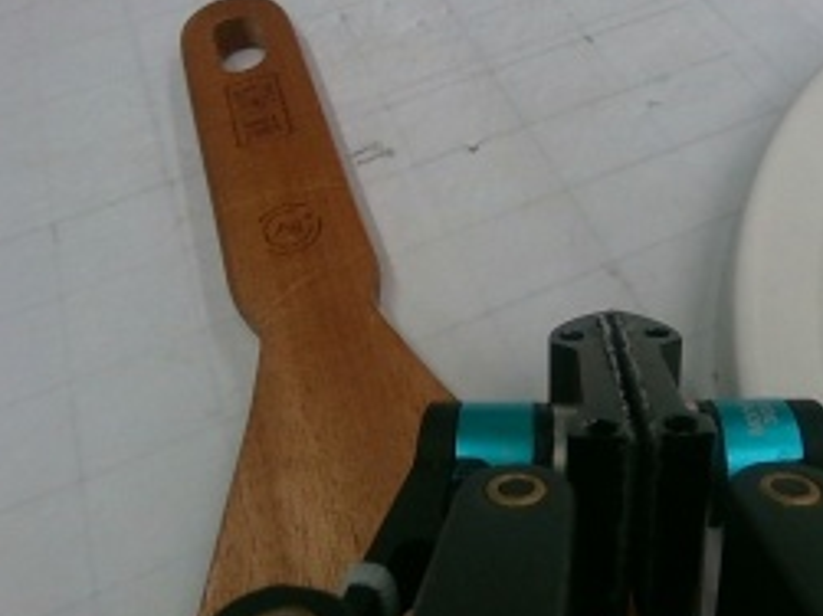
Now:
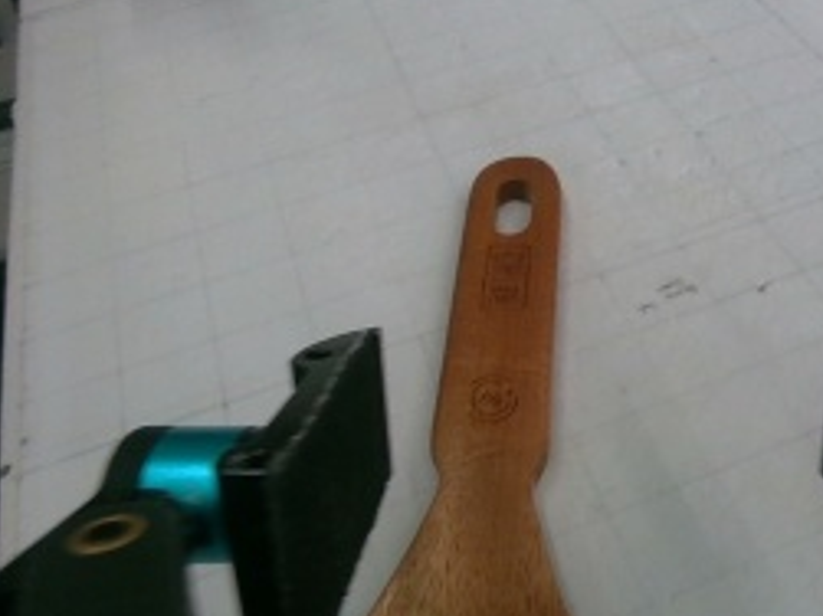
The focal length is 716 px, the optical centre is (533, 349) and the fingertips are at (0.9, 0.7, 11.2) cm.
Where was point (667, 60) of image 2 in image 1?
out of view
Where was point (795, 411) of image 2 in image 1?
[510, 275]
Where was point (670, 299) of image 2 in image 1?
[361, 165]
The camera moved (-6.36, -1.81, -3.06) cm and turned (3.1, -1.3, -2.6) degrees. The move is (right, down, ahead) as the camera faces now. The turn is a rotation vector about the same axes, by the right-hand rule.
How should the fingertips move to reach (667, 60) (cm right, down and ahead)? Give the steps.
In image 1: out of view, so can't triangulate
Depth ≈ 23.0 cm
Right of the camera = (x − centre x) × depth ÷ focal length = (667 − 533) × 23.0 ÷ 716 = 4.3 cm
Down from the camera = (y − centre y) × depth ÷ focal length = (60 − 349) × 23.0 ÷ 716 = -9.3 cm
From the fingertips = (right, down, depth) − fingertips = (4.3, -9.3, 23.0) − (0.9, 0.7, 11.2) = (3.4, -10.0, 11.8) cm
Is that point where the fingertips would close? no
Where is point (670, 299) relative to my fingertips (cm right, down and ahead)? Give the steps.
In image 1: (361, 165)
Lens distortion: small
With the camera's turn undone = (361, 165) rotated by (-3.1, 1.3, 2.6) degrees = (388, 199)
Disparity in x = 388 − 670 = -282 px
Pixels from centre = 388 − 533 = -145 px
Depth = (focal length × move right − pixels from centre × move ahead) ÷ disparity = (716 × (-6.36) − (-145) × (-3.06)) ÷ (-282) = (-4553.76 − 443.7) ÷ (-282) = -4997.46 ÷ (-282) = 17.7 cm
Right of the camera = (x − centre x) × depth ÷ focal length = (670 − 533) × 17.7 ÷ 716 = 3.4 cm
Down from the camera = (y − centre y) × depth ÷ focal length = (299 − 349) × 17.7 ÷ 716 = -1.2 cm
From the fingertips = (right, down, depth) − fingertips = (3.4, -1.2, 17.7) − (0.9, 0.7, 11.2) = (2.5, -1.9, 6.5) cm
Is that point where the fingertips would close? no
